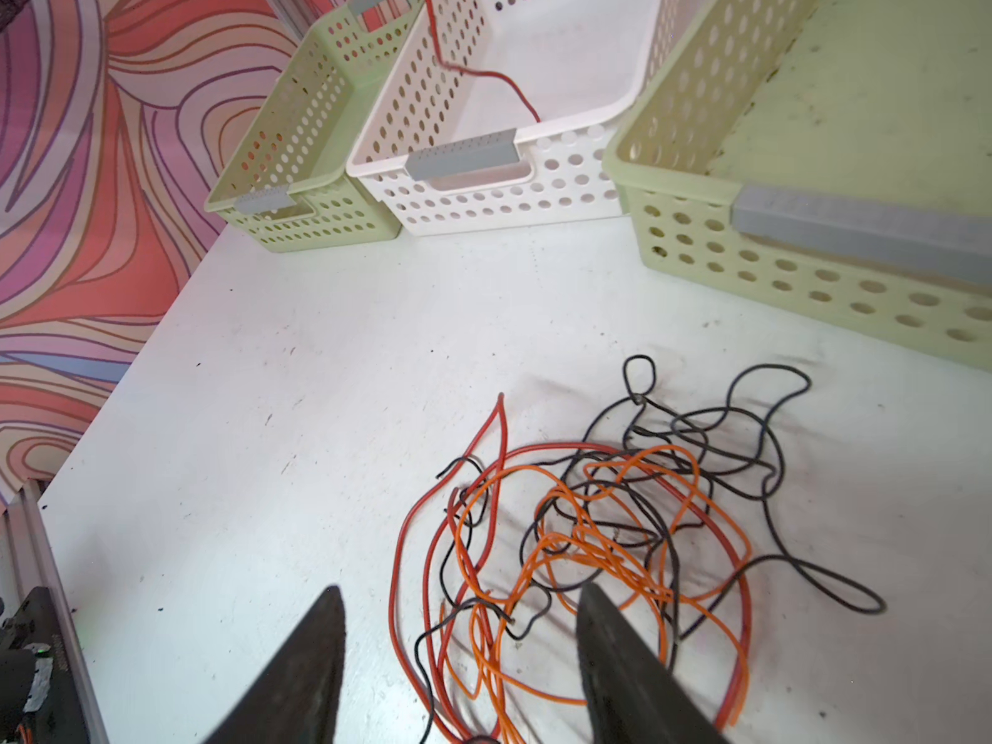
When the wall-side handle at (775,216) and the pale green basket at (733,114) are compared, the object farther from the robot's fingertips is the pale green basket.
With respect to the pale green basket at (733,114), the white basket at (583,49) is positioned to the left in the frame.
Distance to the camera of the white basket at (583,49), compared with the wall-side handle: farther.
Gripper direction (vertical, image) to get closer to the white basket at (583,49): up.
